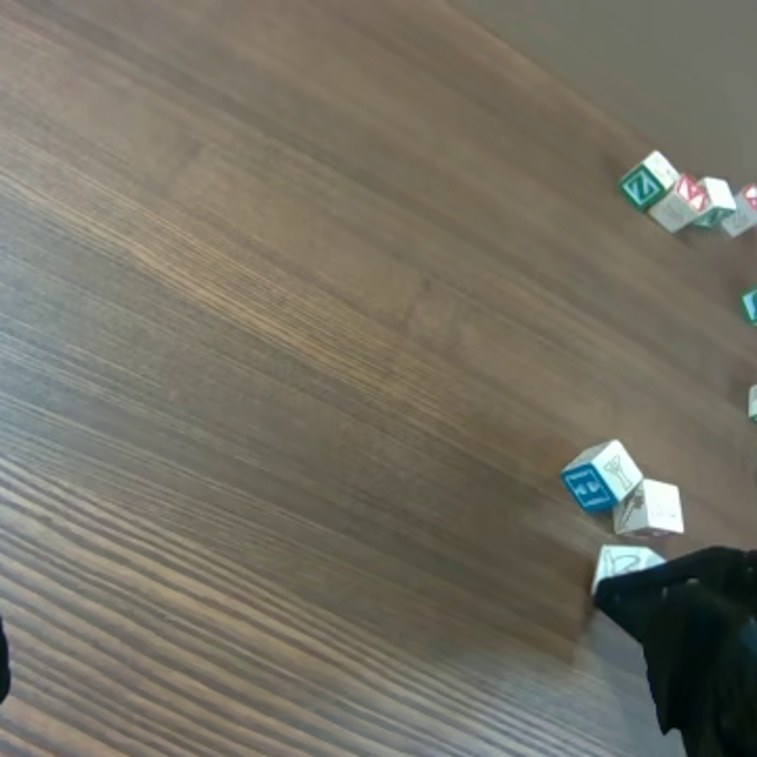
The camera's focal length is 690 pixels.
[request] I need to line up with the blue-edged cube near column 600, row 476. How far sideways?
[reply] right 6.1 in
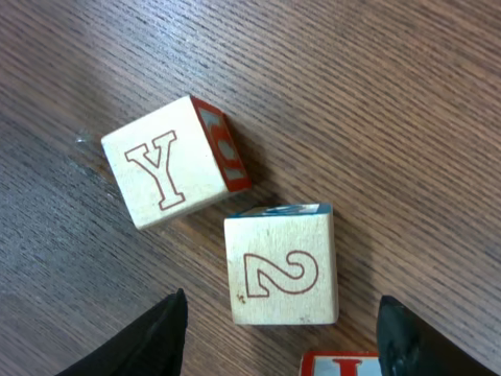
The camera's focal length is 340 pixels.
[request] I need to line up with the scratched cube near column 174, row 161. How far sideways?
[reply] left 1.2 in
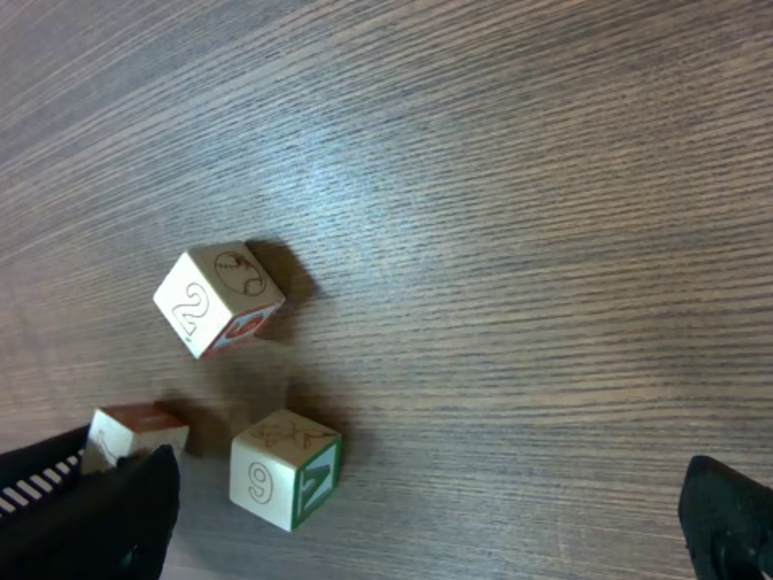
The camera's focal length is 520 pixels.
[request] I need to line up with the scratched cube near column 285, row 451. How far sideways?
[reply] left 2.1 in
